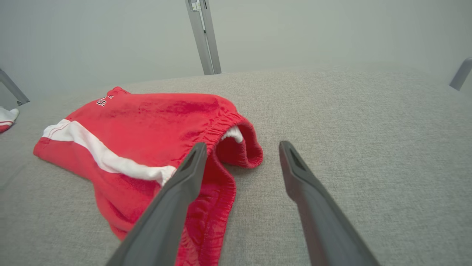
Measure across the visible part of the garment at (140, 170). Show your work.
Physical size ≈ 13.9 cm
Endpoints: (114, 232), (174, 94)
Size in pixels = √((174 − 114)² + (232 − 94)²) = 150 px
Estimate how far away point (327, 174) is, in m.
0.18
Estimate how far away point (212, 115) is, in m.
0.16
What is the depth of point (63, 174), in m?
0.22
